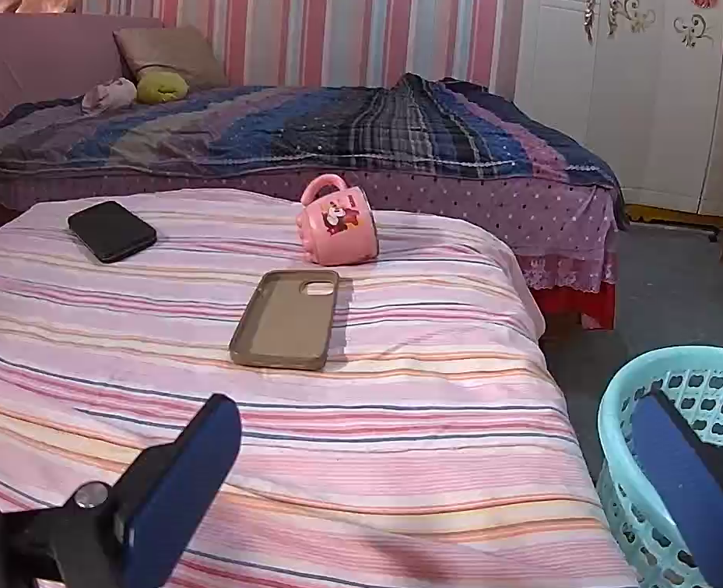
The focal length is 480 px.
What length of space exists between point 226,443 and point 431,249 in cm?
43.4

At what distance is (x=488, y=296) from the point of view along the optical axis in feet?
1.445

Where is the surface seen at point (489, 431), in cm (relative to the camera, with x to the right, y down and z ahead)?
(7.7, 8.6, 28.1)

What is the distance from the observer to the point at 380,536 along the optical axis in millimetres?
218

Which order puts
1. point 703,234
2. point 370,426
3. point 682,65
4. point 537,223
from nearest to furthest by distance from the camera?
point 370,426 → point 537,223 → point 682,65 → point 703,234

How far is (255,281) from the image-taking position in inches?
18.32

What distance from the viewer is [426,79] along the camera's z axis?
2689mm

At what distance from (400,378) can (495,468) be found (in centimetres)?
10.3

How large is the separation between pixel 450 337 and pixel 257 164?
0.796 metres

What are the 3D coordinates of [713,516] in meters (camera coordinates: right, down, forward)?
(0.061, 0.043, 0.063)

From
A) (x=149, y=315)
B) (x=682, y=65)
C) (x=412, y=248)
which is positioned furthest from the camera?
(x=682, y=65)

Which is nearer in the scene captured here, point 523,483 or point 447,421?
point 523,483

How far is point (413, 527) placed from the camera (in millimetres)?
223

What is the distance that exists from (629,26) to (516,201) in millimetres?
1745

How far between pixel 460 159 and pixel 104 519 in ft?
3.398

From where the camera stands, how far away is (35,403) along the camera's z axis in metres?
0.284

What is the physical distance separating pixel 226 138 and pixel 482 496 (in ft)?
3.584

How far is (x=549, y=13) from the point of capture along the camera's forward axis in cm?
190.1

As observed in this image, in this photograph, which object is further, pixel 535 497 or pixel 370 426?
pixel 370 426

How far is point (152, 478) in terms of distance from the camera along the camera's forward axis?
79mm

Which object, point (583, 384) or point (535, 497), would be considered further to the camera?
point (583, 384)

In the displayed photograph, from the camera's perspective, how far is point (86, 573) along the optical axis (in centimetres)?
5.4

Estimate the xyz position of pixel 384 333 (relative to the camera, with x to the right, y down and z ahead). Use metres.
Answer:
(0.018, 0.031, 0.379)
